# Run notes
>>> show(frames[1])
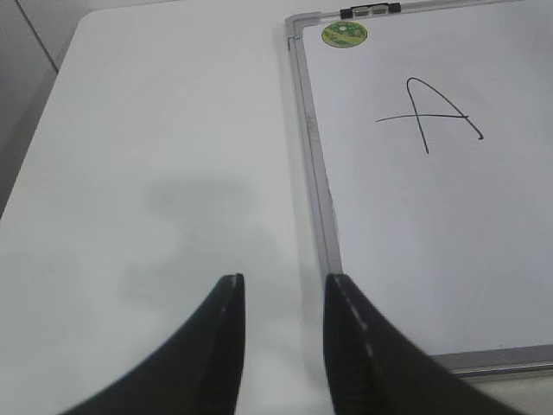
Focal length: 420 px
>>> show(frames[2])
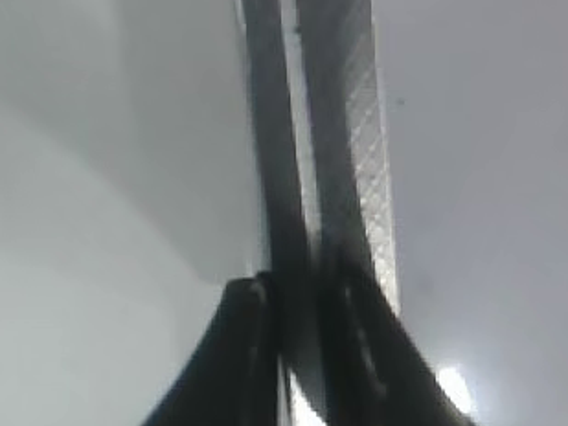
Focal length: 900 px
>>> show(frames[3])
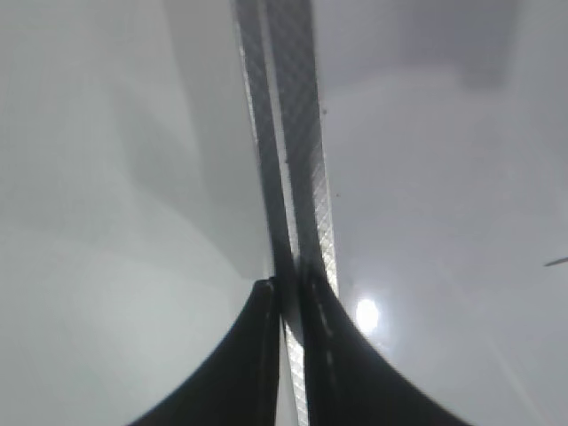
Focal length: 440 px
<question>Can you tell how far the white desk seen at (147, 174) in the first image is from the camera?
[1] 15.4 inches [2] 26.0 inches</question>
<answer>1</answer>
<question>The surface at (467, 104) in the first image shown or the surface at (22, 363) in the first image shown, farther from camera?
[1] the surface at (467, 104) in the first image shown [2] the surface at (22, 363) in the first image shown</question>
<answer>1</answer>
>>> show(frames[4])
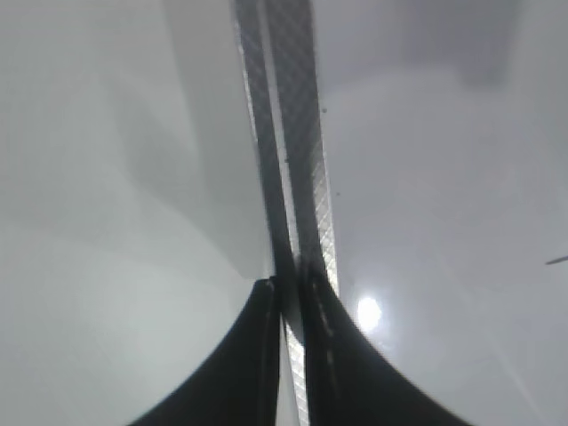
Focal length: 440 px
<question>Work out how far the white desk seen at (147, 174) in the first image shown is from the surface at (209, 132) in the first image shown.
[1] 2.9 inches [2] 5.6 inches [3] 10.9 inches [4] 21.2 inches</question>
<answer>1</answer>
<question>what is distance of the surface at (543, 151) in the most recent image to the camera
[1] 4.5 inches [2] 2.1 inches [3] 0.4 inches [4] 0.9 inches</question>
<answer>1</answer>
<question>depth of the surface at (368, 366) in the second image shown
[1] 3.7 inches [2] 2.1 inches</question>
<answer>1</answer>
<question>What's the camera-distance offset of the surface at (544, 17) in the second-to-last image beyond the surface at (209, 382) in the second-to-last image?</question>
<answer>1.0 inches.</answer>
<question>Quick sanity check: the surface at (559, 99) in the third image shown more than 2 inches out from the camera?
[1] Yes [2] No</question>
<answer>1</answer>
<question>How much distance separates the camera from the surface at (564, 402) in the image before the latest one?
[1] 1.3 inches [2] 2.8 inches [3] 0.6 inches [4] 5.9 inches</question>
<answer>4</answer>
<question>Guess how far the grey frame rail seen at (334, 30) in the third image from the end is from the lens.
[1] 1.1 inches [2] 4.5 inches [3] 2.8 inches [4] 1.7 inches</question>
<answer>2</answer>
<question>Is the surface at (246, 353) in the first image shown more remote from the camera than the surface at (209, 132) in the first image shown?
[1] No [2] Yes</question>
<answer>1</answer>
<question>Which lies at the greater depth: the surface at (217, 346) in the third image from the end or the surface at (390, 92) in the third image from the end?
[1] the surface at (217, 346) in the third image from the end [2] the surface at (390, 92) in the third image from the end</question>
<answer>2</answer>
